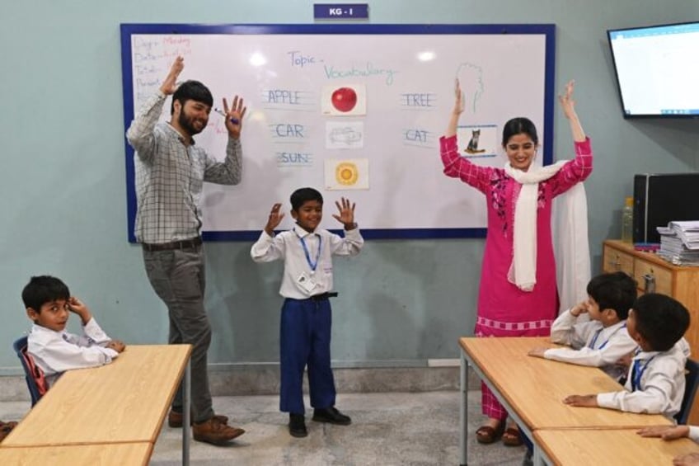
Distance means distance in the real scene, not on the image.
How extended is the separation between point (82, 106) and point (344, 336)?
6.37ft

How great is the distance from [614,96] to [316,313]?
6.92 feet

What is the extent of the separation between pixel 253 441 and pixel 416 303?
1.23 meters

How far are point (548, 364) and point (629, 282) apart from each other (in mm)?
435

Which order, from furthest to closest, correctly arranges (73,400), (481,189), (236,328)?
(236,328) > (481,189) > (73,400)

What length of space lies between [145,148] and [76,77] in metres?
1.00

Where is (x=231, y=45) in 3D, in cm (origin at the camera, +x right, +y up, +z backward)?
(-64, 102, -377)

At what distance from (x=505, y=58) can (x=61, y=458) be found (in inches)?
120

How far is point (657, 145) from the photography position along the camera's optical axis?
4012mm

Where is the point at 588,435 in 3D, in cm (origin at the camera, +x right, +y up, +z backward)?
(66, -56, -191)

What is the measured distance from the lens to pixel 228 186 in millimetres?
3871

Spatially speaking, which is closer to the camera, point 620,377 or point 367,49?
point 620,377

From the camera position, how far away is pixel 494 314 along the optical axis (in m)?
3.32

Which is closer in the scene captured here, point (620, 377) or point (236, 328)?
point (620, 377)

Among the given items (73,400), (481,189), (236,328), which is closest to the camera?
(73,400)

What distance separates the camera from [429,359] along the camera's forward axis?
160 inches

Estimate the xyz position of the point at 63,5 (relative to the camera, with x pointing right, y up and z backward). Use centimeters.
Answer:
(-154, 122, -373)

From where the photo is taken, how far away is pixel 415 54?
12.6ft

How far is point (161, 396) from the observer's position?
222 cm

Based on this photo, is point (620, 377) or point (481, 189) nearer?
point (620, 377)

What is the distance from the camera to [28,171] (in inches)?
150

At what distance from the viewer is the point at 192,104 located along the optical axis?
3.25m

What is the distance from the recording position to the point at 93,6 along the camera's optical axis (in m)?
3.74
